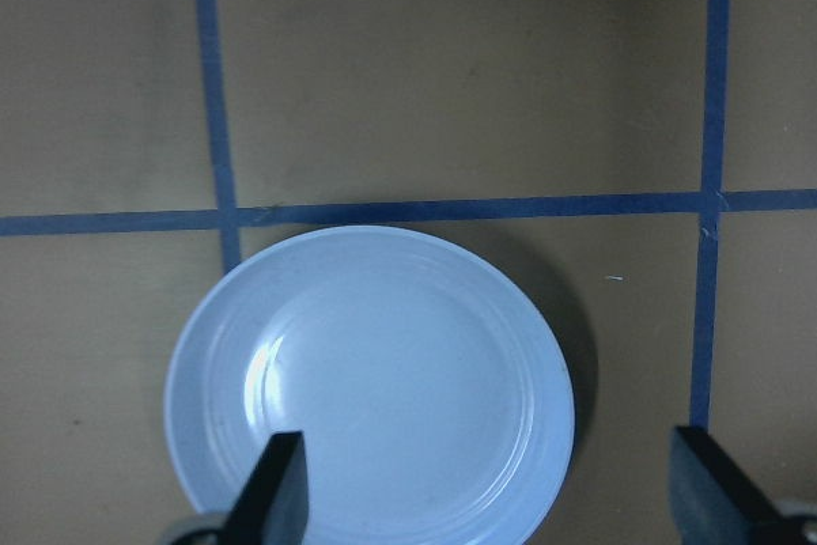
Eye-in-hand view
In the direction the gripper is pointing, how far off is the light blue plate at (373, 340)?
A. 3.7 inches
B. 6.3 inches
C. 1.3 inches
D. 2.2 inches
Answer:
B.
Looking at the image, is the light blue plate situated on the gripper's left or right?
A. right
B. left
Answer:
B.
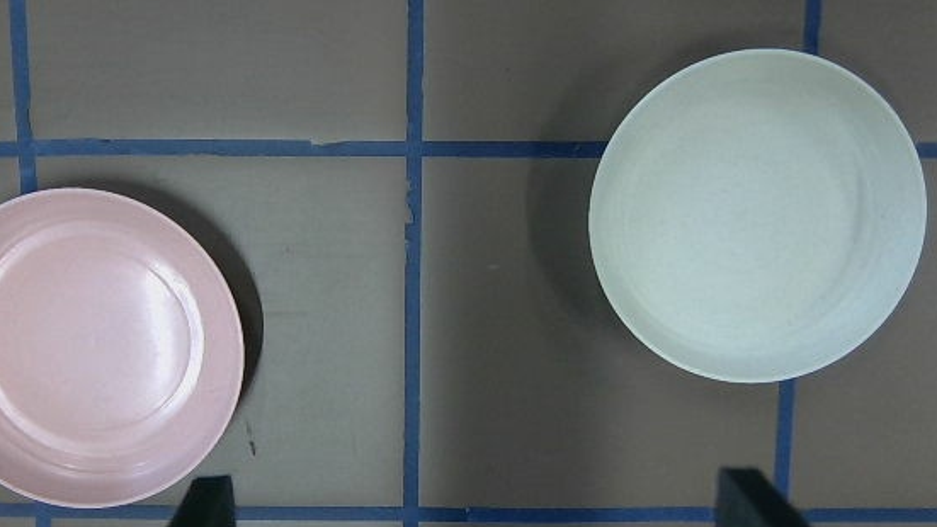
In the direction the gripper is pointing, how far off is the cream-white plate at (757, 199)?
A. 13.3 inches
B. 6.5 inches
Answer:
A.
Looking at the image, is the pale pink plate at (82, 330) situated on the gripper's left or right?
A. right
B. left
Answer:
B.
